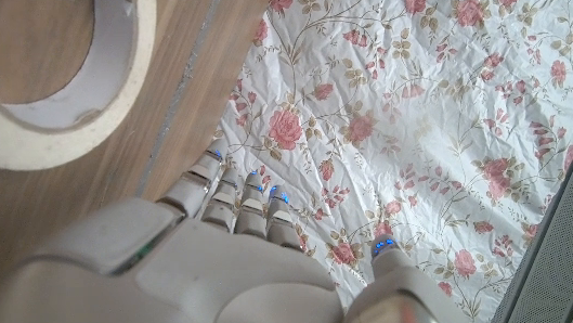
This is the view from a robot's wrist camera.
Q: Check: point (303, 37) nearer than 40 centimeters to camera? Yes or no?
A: no
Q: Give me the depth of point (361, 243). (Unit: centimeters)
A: 57.6 centimeters.
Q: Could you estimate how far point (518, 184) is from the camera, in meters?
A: Around 0.617 meters.
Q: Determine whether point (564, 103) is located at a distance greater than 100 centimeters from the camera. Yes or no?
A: no
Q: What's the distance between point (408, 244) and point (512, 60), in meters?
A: Around 0.452 meters.
